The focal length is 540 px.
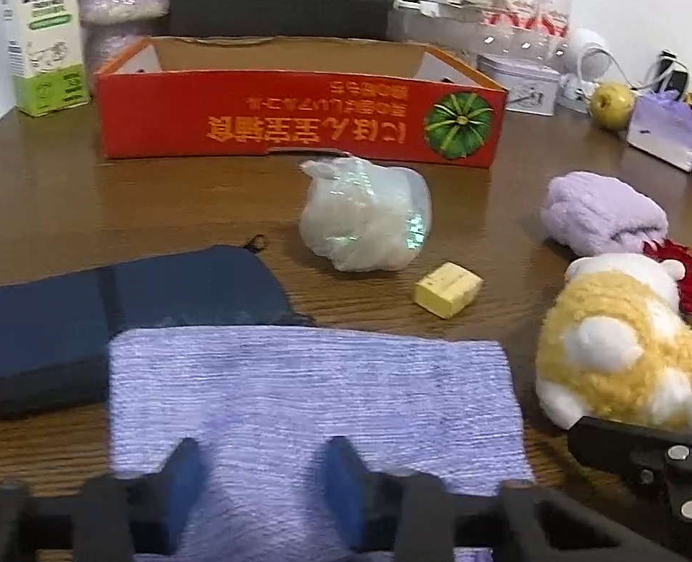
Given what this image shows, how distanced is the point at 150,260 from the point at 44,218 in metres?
0.143

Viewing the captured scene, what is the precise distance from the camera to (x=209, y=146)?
40.0cm

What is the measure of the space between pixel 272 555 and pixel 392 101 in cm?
34.9

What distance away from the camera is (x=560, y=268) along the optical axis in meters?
0.314

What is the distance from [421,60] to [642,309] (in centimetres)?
50.2

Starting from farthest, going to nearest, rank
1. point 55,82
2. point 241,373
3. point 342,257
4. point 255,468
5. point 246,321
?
point 55,82, point 342,257, point 246,321, point 241,373, point 255,468

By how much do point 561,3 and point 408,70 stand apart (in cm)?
32.2

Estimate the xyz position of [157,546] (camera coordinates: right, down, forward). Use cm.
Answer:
(-3.4, 5.0, 8.8)

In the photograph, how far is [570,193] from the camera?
0.314m

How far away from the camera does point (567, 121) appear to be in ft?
2.223

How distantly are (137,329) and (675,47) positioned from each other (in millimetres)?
1030

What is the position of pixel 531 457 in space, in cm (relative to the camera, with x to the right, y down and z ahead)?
(7.2, 6.5, 18.9)

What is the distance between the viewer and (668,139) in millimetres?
582

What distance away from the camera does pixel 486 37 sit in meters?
0.686

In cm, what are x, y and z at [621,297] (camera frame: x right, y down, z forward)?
(10.2, 0.4, 17.9)

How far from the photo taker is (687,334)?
0.170 metres

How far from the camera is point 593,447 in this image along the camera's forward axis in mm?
166

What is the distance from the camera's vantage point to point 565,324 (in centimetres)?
18.7

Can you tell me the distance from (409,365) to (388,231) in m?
0.087

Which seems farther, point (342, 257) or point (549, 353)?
point (342, 257)

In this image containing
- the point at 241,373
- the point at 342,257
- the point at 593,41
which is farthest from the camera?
the point at 593,41

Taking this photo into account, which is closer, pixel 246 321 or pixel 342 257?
pixel 246 321

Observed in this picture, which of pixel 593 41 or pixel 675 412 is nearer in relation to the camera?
pixel 675 412
